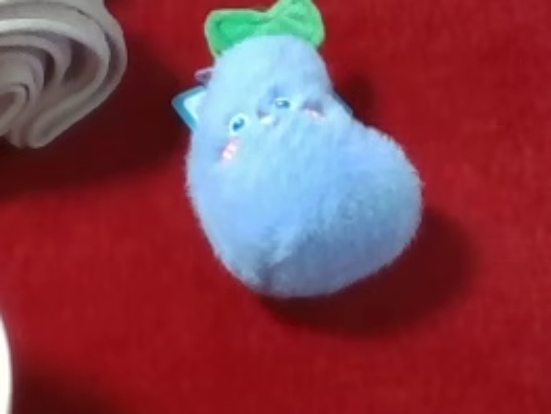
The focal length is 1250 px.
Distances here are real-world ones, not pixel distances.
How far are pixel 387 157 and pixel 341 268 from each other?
1.61 inches

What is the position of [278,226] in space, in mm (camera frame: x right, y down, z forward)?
(1, 6, 410)

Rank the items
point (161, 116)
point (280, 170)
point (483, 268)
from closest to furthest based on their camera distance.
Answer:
point (280, 170), point (483, 268), point (161, 116)

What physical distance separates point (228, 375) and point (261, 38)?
0.12 m

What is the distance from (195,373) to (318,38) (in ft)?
0.45

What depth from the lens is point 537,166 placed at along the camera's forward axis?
0.48m

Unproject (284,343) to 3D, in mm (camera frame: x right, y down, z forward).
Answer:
(3, 47, 438)

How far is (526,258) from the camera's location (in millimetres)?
458

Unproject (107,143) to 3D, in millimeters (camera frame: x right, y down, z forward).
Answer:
(-67, -25, 499)

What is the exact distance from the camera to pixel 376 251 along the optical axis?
424mm

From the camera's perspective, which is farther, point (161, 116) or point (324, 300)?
point (161, 116)

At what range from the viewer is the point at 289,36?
46.7 cm

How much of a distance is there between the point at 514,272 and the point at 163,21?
0.627 ft

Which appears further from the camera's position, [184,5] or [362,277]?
[184,5]

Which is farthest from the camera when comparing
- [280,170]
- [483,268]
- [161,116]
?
[161,116]

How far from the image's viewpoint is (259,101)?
1.424ft

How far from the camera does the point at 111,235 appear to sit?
47.0 centimetres

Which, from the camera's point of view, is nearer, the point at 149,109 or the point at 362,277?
the point at 362,277

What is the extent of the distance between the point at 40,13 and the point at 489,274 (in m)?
0.19

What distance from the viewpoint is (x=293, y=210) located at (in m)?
0.41

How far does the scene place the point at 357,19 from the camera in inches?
21.23

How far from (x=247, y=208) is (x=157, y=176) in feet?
0.27

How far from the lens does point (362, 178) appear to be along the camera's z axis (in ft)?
1.37
